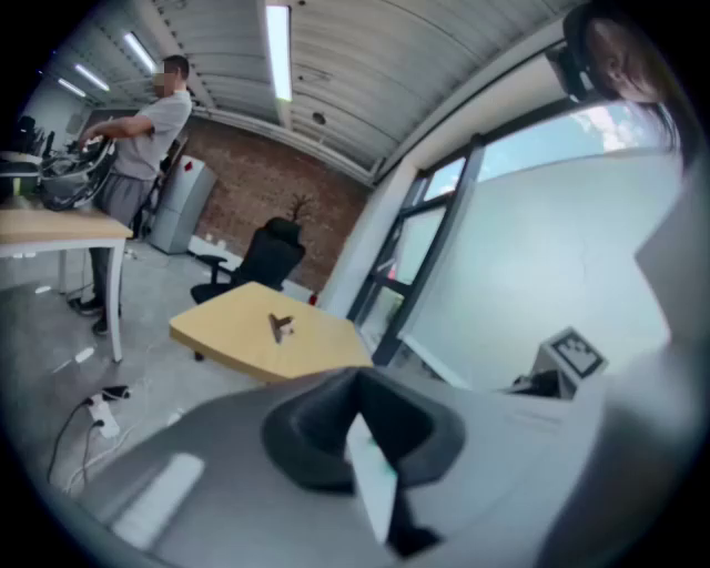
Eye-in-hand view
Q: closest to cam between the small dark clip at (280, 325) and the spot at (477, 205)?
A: The small dark clip at (280, 325).
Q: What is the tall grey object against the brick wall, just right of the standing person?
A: A grey fridge or cabinet
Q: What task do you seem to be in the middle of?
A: It looks like the gripper is being moved near a table with a small dark object on it, perhaps to pick it up.
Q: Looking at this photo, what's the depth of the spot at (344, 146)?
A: ~2.51 metres.
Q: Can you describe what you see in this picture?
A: A fisheye view of an office-like room with a gripper in front, wooden-topped tables, a black chair, a large window and a person standing on the left.
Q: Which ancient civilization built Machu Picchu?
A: The Inca
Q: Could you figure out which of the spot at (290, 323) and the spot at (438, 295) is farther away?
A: The spot at (438, 295).
